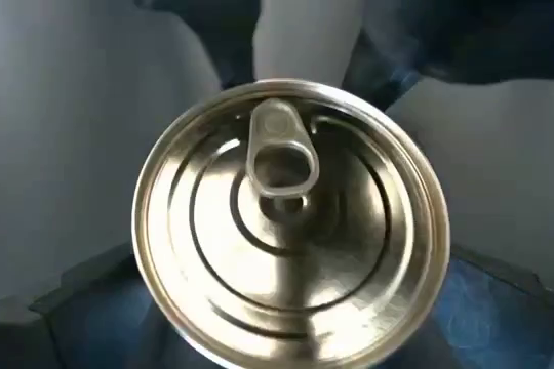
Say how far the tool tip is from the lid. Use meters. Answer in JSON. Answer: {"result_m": 0.023}
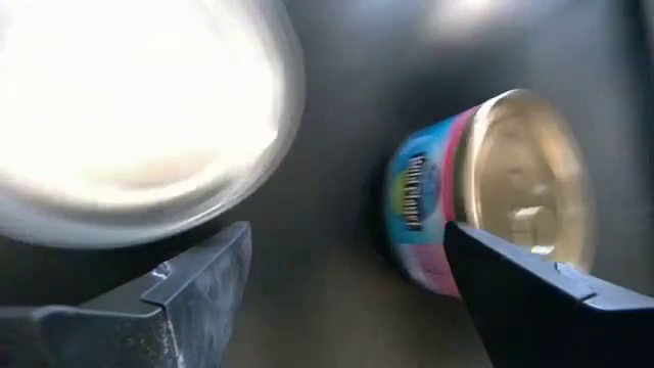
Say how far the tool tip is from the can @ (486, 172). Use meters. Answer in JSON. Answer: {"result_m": 0.050}
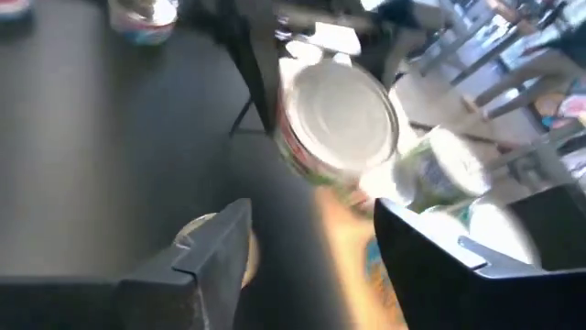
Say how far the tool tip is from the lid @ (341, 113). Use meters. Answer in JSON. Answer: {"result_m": 0.096}
